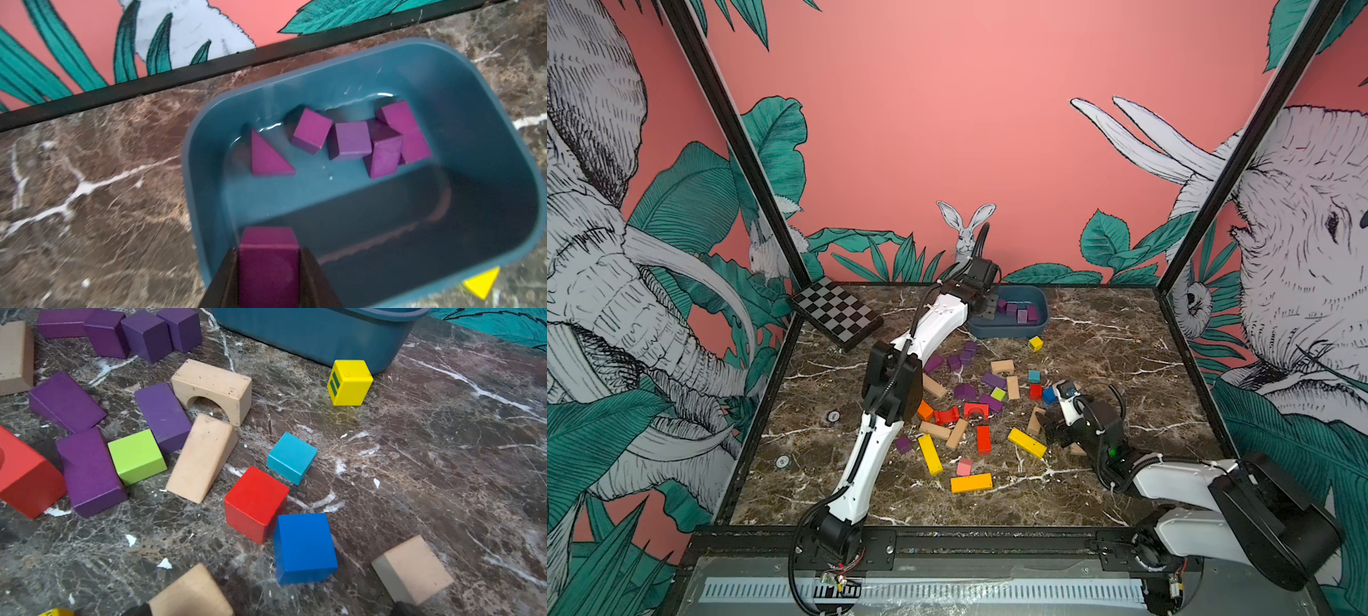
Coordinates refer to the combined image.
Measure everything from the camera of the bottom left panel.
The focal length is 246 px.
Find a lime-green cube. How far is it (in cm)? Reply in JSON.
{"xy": [136, 454], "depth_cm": 17.4}
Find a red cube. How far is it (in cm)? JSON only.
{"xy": [254, 501], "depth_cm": 14.4}
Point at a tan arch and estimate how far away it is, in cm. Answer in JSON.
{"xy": [211, 386], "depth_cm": 19.7}
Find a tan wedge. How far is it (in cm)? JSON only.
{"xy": [184, 610], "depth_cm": 11.3}
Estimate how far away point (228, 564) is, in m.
0.154
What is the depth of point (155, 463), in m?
0.176
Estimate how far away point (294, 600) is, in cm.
14.6
